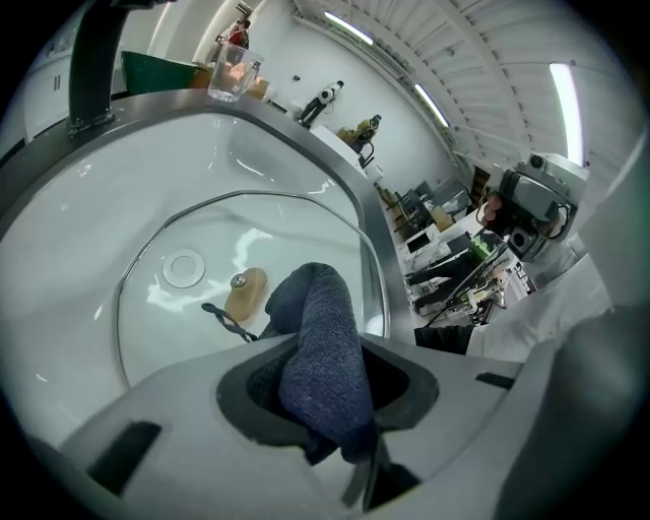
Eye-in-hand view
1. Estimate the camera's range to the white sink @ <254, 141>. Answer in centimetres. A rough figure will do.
Roughly 21 centimetres
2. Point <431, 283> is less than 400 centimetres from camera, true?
Yes
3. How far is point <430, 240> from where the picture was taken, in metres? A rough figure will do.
Roughly 2.19 metres
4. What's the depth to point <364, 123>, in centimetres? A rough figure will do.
Roughly 258 centimetres
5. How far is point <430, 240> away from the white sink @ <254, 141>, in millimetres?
Roughly 2719 millimetres
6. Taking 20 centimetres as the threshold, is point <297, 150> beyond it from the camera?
Yes
